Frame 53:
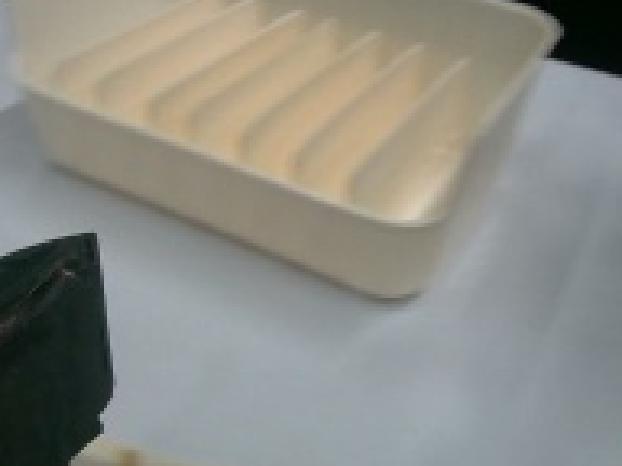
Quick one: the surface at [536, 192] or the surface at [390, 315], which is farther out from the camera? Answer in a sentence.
The surface at [536, 192] sits farther back.
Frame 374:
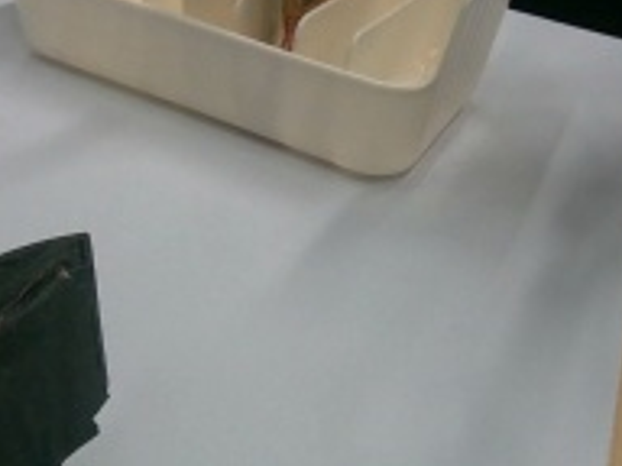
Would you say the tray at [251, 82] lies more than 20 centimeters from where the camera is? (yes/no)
yes
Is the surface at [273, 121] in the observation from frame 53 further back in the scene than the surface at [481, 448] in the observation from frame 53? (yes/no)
yes
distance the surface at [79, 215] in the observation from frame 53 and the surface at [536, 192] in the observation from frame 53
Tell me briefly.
Approximately 23.1 centimeters.
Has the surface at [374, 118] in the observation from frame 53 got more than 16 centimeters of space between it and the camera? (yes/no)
yes
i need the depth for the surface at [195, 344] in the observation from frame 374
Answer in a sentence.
Its depth is about 22.3 centimeters.
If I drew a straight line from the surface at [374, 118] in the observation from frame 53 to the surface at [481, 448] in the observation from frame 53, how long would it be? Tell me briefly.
15.1 centimeters or so.
